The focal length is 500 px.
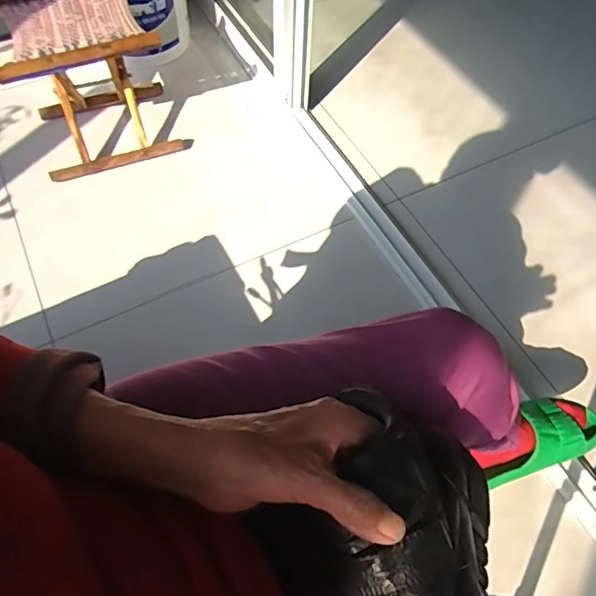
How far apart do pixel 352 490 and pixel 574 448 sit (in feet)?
1.99

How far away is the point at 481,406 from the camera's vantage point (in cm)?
39.2

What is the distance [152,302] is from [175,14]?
82.1 centimetres

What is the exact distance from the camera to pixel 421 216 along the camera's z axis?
3.742 ft

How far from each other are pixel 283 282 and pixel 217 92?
2.062ft

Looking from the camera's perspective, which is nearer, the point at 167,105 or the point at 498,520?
the point at 498,520

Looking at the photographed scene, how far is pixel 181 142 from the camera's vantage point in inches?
47.74

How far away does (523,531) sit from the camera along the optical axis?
0.81 metres

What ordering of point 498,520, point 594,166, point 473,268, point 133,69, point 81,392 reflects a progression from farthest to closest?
point 133,69 → point 594,166 → point 473,268 → point 498,520 → point 81,392

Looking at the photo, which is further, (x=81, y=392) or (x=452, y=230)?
(x=452, y=230)

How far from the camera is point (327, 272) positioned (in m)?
1.05

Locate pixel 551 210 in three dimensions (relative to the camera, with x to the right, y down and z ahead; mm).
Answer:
(581, -202, 1148)

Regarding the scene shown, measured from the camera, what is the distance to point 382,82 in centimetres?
133.4

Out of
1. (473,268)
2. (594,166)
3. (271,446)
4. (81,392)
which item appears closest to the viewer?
(271,446)

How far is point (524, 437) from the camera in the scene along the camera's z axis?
70.9cm

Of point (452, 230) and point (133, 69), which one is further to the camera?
point (133, 69)

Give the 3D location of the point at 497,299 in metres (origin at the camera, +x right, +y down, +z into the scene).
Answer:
(0.411, 0.002, 1.035)

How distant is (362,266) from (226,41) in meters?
0.85

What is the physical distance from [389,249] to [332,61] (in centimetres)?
71.5

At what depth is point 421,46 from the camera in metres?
1.47

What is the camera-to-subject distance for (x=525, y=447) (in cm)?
70.9

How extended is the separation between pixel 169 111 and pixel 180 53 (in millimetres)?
254

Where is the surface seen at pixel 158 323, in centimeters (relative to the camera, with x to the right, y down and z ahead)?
(-28.5, 5.2, 101.1)
